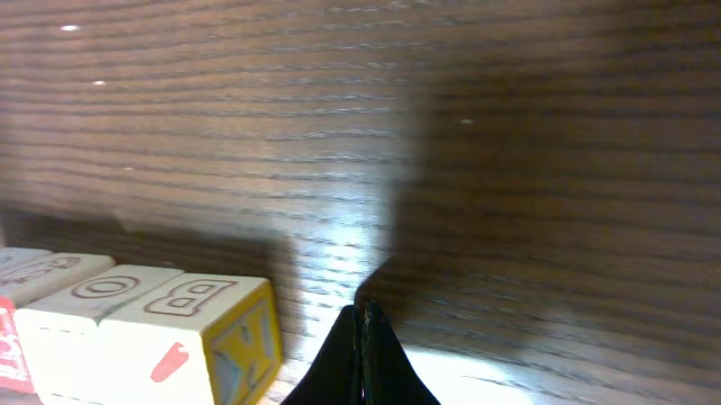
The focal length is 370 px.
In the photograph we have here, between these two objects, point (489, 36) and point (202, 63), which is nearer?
point (489, 36)

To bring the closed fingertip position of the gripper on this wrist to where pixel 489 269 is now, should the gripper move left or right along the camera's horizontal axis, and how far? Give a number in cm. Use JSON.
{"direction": "right", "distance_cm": 3.1}

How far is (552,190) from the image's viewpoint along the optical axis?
76 millimetres

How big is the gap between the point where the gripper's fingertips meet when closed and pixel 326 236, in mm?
27

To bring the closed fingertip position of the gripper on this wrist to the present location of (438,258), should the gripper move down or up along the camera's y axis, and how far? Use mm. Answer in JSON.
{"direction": "up", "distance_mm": 21}

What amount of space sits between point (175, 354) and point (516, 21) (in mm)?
101

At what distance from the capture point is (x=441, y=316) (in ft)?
0.296

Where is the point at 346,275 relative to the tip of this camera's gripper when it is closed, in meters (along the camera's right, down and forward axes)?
(-0.003, -0.015, 0.001)

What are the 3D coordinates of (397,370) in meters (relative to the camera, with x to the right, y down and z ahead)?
(0.007, 0.029, 0.061)

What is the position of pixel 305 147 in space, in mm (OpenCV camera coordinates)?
(-13, -13, 91)

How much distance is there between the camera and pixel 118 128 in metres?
0.109

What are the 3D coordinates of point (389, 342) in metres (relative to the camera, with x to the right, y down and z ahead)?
(0.006, 0.028, 0.071)

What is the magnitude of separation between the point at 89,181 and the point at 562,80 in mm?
137

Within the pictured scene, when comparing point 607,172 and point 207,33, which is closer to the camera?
point 607,172

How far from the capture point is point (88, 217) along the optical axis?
122 millimetres

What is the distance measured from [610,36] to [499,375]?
3.05 inches

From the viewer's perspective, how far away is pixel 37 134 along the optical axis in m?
0.121

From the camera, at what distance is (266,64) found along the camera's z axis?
0.090m

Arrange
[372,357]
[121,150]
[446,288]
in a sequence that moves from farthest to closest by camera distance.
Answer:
[121,150], [446,288], [372,357]

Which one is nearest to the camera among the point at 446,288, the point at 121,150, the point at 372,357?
the point at 372,357

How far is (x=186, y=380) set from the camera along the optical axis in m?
0.082

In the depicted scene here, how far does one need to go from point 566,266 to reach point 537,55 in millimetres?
44

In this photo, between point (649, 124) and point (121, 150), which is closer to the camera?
point (649, 124)

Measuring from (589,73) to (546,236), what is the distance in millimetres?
34

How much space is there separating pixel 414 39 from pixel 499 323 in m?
0.067

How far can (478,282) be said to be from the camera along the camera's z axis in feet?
0.280

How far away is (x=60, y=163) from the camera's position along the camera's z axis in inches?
4.75
